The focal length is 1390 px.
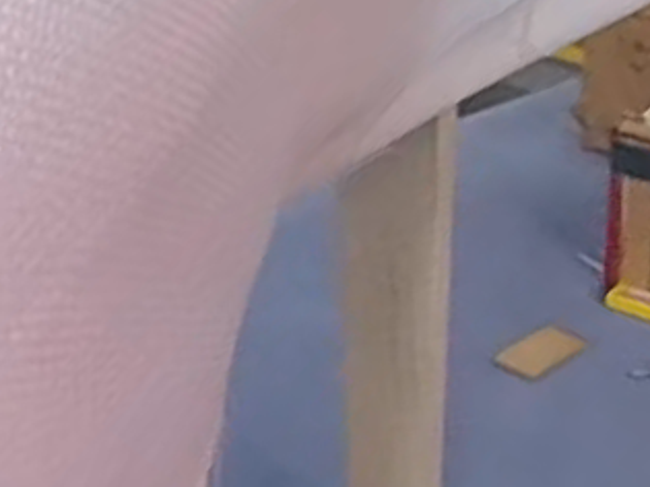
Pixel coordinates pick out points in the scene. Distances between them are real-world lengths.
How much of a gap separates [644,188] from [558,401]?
0.197 metres

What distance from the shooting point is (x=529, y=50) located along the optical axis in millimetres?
442

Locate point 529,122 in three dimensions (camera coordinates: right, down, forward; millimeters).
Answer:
(182, -108, 1228)

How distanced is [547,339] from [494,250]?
10.8 cm

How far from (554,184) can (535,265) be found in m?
0.214

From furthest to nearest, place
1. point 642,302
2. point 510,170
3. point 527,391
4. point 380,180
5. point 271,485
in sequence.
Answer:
point 510,170, point 642,302, point 527,391, point 271,485, point 380,180

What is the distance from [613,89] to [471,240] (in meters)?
0.279

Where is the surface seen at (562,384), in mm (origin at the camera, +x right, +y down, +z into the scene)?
(155, 93, 903)

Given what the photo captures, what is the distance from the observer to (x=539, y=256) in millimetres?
1051

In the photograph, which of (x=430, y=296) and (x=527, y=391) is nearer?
(x=430, y=296)

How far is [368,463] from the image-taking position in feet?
1.890

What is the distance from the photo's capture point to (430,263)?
0.539 m

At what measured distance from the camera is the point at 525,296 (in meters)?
0.978

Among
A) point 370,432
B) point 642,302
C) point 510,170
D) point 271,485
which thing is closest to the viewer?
point 370,432

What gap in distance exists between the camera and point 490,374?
0.913 meters

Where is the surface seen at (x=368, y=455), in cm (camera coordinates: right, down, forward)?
(1.8, 8.7, 57.4)

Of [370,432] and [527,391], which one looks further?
[527,391]

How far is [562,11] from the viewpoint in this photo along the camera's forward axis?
44.9cm

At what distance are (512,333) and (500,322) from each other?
0.039 ft

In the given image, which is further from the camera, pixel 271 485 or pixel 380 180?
pixel 271 485

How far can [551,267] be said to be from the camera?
1039 millimetres

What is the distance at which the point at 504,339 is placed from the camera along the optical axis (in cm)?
93.6

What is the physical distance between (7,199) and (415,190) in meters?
0.148
